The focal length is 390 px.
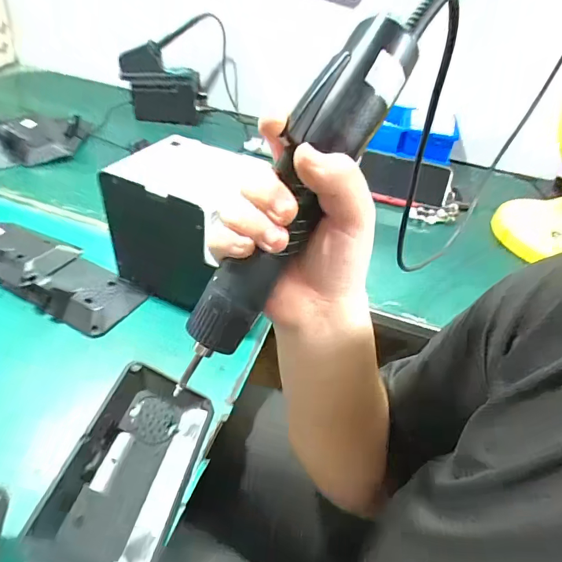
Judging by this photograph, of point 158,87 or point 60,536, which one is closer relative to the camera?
point 60,536

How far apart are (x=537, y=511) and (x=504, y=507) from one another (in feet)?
0.053

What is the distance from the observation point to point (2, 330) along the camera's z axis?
0.416 meters

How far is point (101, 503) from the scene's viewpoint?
275mm

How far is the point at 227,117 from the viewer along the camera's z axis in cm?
91.4

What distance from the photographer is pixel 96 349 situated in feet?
1.477

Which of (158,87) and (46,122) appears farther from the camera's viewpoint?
(158,87)

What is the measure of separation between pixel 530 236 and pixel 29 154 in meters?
0.875

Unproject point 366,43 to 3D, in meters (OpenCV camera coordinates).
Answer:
(0.044, -0.124, 0.208)

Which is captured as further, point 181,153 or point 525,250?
point 525,250

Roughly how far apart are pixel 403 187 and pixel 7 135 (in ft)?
2.425

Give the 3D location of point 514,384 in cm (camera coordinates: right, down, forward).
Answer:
(13.1, 5.8, 22.1)

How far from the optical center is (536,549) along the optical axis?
0.183 meters

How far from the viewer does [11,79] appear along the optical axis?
93.5cm

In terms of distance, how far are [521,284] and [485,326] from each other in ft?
0.111

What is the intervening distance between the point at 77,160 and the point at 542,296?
0.780 meters

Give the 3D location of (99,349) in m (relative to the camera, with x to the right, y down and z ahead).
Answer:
(-0.214, 0.081, 0.450)

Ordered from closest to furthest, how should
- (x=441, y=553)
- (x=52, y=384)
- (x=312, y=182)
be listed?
1. (x=312, y=182)
2. (x=441, y=553)
3. (x=52, y=384)

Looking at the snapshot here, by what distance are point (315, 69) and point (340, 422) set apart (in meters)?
0.263

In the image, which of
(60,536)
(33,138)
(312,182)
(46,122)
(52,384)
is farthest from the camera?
(46,122)

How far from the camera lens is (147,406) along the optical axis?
0.339 metres

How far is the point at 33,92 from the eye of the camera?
968mm

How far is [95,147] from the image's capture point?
78.5 cm
